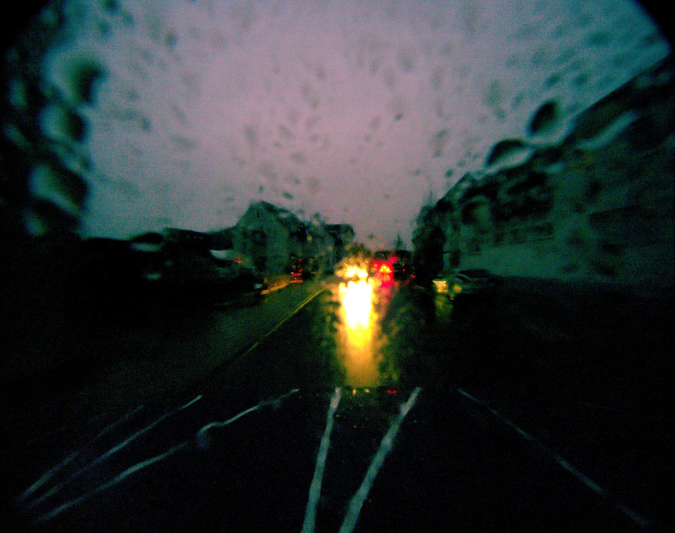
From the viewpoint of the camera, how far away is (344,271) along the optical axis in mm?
57869

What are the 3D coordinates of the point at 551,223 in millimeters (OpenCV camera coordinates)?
(10088, -2138, 11252)

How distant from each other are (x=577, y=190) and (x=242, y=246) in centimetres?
4077

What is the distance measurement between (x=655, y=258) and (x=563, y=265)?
3235mm

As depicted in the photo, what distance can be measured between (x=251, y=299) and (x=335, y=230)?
50634mm

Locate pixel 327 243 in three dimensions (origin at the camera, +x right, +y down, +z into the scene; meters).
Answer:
(-2.69, -6.15, 57.24)

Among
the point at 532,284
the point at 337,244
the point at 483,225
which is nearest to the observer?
the point at 532,284

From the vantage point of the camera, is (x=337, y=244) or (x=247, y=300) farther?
(x=337, y=244)

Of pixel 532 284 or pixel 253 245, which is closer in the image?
pixel 532 284

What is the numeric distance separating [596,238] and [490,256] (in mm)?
7006

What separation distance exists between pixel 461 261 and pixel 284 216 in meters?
31.3

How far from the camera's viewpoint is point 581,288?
9.74m

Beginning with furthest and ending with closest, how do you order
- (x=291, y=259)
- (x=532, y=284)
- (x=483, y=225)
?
(x=291, y=259)
(x=483, y=225)
(x=532, y=284)

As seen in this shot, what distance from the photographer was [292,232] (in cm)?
3829

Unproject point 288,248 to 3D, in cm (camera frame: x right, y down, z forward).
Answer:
(-808, -339, 3845)

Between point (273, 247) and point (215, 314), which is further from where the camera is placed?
point (273, 247)

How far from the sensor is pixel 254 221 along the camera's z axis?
3996cm

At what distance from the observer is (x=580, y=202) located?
970cm

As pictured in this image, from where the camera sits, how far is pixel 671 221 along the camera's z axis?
6950 millimetres

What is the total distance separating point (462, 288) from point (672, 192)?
6.29 meters

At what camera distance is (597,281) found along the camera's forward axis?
9.08 m

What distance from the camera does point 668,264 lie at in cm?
703

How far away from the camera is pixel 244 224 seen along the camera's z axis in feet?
133
